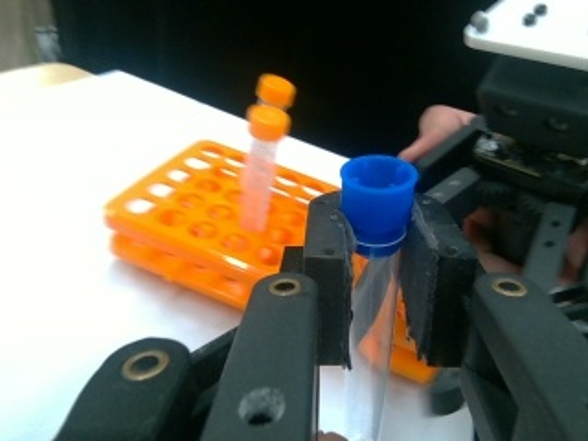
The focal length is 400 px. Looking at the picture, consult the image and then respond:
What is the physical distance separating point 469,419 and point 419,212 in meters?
0.203

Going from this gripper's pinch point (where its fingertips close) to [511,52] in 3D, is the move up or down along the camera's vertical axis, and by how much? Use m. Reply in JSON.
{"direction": "up", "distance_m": 0.057}

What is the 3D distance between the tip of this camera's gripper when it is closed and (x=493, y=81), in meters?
0.077

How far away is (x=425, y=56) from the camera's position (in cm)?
89.7

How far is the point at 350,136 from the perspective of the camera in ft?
3.561

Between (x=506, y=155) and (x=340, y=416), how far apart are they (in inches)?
6.52

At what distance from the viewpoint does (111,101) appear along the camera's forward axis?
472mm

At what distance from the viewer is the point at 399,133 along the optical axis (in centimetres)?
101.2

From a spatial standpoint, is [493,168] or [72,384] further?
[72,384]

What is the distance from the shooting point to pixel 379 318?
0.109 metres

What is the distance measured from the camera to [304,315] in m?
0.065

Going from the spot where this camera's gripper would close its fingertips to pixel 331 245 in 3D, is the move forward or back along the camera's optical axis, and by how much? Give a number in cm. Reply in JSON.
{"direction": "back", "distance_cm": 2.6}

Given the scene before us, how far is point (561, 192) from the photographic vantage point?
0.462 feet

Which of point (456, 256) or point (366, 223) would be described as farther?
point (366, 223)

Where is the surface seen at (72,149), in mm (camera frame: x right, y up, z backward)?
(-203, 65, -385)

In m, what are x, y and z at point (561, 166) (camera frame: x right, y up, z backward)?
(0.102, 0.021, -0.142)

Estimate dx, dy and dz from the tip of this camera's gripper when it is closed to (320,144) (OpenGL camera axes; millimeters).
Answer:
(59, 220, -1029)

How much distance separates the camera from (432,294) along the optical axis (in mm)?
78

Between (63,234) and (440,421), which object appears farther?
(63,234)

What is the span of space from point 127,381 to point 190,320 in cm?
21.2

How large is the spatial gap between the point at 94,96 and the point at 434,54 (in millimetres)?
726

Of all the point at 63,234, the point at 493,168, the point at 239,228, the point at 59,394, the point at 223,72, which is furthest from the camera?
the point at 223,72

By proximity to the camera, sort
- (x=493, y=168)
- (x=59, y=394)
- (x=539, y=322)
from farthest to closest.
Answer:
1. (x=59, y=394)
2. (x=493, y=168)
3. (x=539, y=322)

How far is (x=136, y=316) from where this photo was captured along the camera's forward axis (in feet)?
0.840

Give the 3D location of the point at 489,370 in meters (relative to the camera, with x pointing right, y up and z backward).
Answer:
(0.035, -0.027, -0.068)

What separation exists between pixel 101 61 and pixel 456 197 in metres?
1.453

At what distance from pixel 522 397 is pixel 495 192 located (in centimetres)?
12.5
